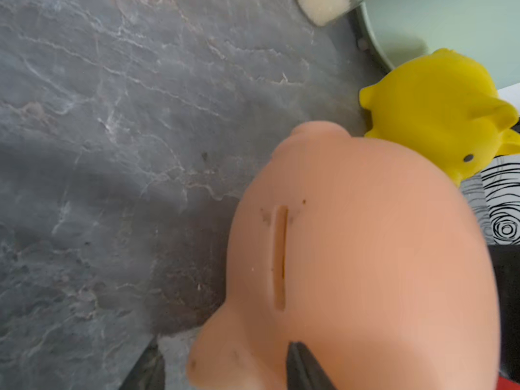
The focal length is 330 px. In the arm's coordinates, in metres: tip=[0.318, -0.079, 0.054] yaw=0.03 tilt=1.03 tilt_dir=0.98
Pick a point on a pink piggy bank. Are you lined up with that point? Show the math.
Pink piggy bank: at (361, 268)
Where the gripper would land if lowered vertically: (138, 334)
Offset right in the picture ≈ 0.028 m
Offset up in the picture ≈ 0.022 m
Picture right, in the arm's axes = (cos(yaw), sin(yaw)) = (cos(0.03), sin(0.03)) = (1.000, 0.030)
Picture up, in the arm's axes = (-sin(yaw), cos(yaw)) = (-0.030, 1.000)
Move = offset right × picture right + offset up × picture up = 0.028 × (1.000, 0.030) + 0.022 × (-0.030, 1.000) = (0.027, 0.023) m
Goal = tip + move = (0.318, -0.079) + (0.027, 0.023) = (0.345, -0.056) m
Distance to move = √(0.027² + 0.023²) = 0.035 m
Lined up (within 0.02 m)? 0.035 ≥ 0.02, so no
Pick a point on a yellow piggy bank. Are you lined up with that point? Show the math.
Yellow piggy bank: at (436, 106)
Where the gripper would land if lowered vertically: (138, 334)
Offset right in the picture ≈ 0.223 m
Offset up in the picture ≈ 0.145 m
Picture right, in the arm's axes = (cos(yaw), sin(yaw)) = (cos(0.03), sin(0.03)) = (1.000, 0.030)
Picture up, in the arm's axes = (-sin(yaw), cos(yaw)) = (-0.030, 1.000)
Move = offset right × picture right + offset up × picture up = 0.223 × (1.000, 0.030) + 0.145 × (-0.030, 1.000) = (0.219, 0.152) m
Goal = tip + move = (0.318, -0.079) + (0.219, 0.152) = (0.537, 0.073) m
Distance to move = √(0.219² + 0.152²) = 0.267 m
Lined up (within 0.02 m)? 0.267 ≥ 0.02, so no
